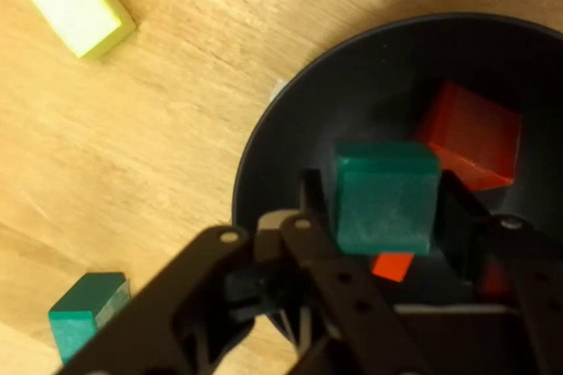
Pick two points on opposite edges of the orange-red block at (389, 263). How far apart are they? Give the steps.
True span: about 1.8 cm
Opposite edges: (373, 259), (408, 269)
Span in pixels = sqrt((408 - 373)^2 + (269 - 259)^2) = 36 px
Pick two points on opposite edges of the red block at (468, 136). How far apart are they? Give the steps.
True span: about 4.4 cm
Opposite edges: (427, 113), (516, 164)
Span in pixels = sqrt((516 - 427)^2 + (164 - 113)^2) = 103 px
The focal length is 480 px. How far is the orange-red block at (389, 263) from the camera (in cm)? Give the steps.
Depth = focal length * true span / span in pixels = 480 * 1.8 / 36 = 24.0 cm
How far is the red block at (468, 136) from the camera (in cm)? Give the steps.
Depth = focal length * true span / span in pixels = 480 * 4.4 / 103 = 20.5 cm
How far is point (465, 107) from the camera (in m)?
0.220
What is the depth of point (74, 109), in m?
0.269
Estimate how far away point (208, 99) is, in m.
0.257
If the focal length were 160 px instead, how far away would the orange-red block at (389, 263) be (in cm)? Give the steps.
Depth = focal length * true span / span in pixels = 160 * 1.8 / 36 = 8.0 cm
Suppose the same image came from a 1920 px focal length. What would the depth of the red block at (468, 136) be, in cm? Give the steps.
Depth = focal length * true span / span in pixels = 1920 * 4.4 / 103 = 82.0 cm
